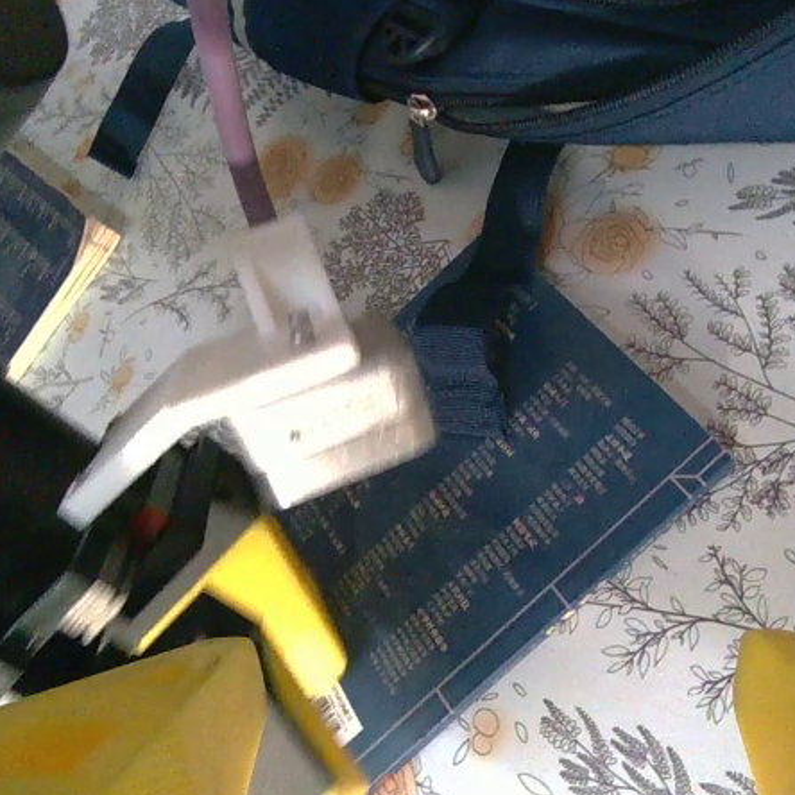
Which do the jaws come closer to, the strap near (133,113) or the bag near (539,59)? Tell me briefly.
The bag is nearest.
Is the book near (446,561) still farther away than 0.2 meters along the line the tool tip is pointing? Return a boolean.
False
Looking down from my wrist, is the book near (446,561) off to my left? Return a boolean.
True
